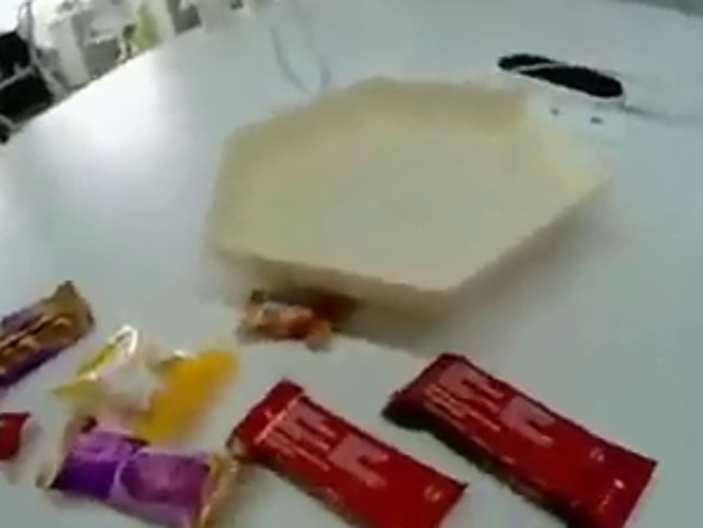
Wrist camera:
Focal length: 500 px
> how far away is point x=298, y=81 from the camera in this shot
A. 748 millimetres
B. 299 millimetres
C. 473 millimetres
C
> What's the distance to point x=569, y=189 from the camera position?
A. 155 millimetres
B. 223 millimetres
B
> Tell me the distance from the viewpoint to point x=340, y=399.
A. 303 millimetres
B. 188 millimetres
B
